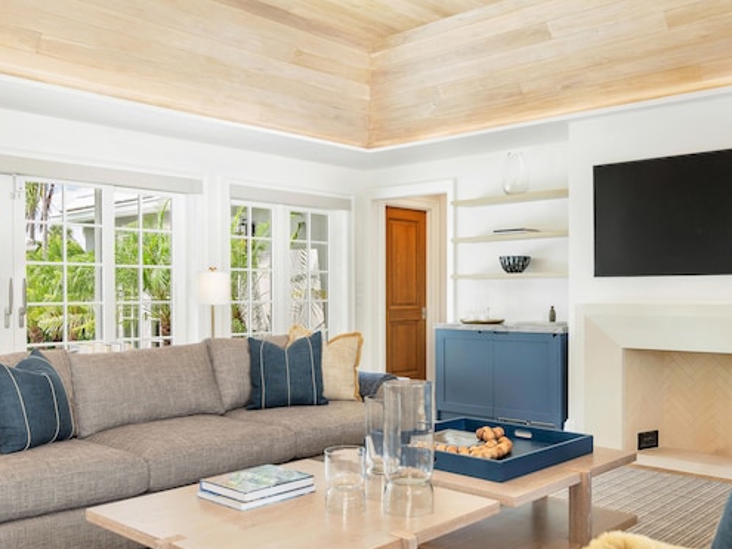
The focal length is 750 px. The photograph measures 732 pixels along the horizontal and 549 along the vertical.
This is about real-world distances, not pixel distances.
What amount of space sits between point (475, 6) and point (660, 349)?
255cm

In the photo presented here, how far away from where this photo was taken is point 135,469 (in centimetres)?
313

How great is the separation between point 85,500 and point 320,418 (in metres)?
1.34

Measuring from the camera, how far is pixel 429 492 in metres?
2.38

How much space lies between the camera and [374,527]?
214cm

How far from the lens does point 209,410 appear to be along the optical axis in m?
4.04

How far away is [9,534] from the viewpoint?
2.75m

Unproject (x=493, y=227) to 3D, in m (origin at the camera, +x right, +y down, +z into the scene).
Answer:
(1.05, -0.39, 6.18)

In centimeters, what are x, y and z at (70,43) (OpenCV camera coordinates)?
(-165, -129, 426)

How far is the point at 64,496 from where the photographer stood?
9.54 ft

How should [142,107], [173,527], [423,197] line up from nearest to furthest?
[173,527], [142,107], [423,197]

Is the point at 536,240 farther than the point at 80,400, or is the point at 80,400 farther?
the point at 536,240

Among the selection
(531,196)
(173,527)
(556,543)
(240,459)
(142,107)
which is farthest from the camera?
(531,196)

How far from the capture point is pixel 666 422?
5016 millimetres

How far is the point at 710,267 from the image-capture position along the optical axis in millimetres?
4406

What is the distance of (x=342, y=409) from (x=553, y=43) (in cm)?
266

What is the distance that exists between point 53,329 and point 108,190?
1042 millimetres

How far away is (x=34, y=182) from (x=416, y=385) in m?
3.65

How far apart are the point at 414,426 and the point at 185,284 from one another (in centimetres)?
380

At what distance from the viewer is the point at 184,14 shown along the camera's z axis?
459 centimetres

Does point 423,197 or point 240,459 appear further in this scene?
point 423,197

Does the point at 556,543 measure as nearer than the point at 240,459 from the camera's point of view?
Yes

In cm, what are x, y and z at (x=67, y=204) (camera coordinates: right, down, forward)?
(-205, -48, 521)
